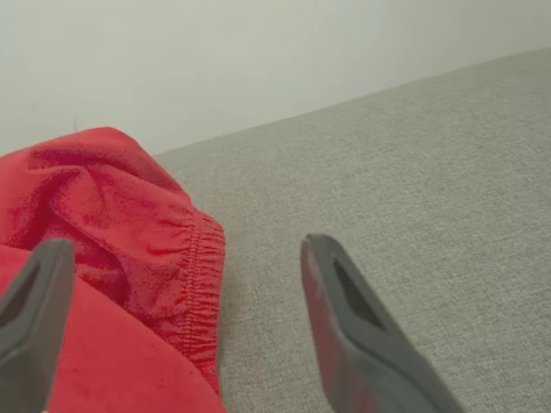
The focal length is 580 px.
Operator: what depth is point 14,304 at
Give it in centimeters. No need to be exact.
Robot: It's 9 cm away.
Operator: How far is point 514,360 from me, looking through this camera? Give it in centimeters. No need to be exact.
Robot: The depth is 22 cm.
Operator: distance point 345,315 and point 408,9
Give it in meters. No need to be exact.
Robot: They're about 0.59 m apart.
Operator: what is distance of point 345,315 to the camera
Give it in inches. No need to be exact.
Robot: Depth: 4 in.
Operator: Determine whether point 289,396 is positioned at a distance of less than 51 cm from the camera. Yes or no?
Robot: Yes
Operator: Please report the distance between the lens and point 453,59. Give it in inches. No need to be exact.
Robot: Approximately 26 in.
